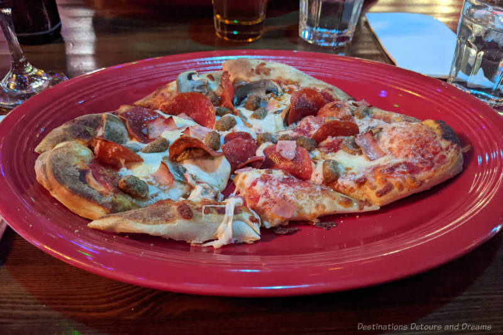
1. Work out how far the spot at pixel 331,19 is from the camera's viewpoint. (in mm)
519 mm
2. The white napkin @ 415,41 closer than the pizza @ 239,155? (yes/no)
No
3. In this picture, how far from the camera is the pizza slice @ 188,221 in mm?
273 mm
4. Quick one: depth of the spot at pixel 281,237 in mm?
289 mm
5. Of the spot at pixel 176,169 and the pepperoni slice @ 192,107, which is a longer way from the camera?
The pepperoni slice @ 192,107
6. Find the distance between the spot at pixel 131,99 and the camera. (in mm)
390 mm
